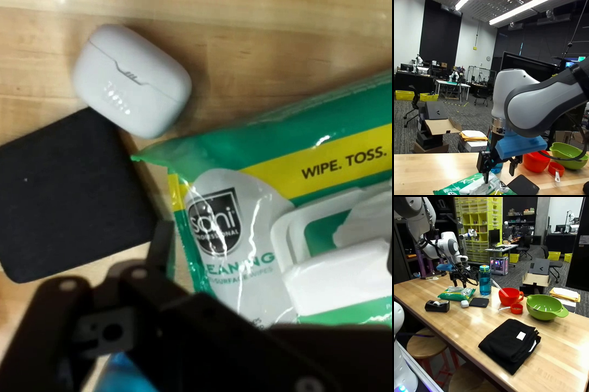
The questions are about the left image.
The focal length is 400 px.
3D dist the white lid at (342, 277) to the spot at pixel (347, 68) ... 0.117 m
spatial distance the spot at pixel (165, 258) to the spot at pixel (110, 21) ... 0.165 m
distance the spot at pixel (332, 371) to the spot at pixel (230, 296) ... 0.136 m
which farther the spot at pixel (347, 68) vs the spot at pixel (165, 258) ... the spot at pixel (347, 68)
